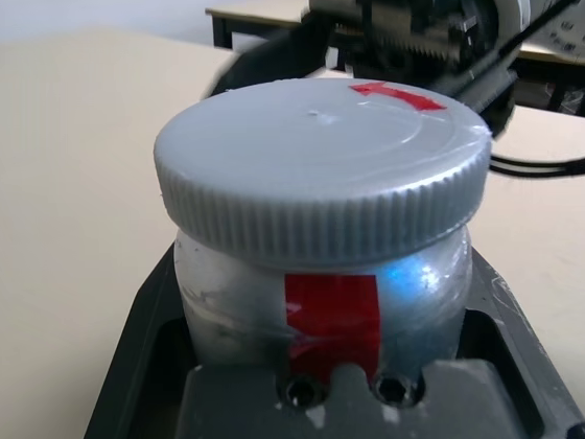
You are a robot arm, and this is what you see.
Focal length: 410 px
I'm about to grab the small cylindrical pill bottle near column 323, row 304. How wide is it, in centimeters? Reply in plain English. To fit around the small cylindrical pill bottle near column 323, row 304, the fingers should spread 5.7 centimeters.
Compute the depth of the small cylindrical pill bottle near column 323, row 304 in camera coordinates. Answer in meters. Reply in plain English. The range from the camera to the small cylindrical pill bottle near column 323, row 304 is 0.065 meters.
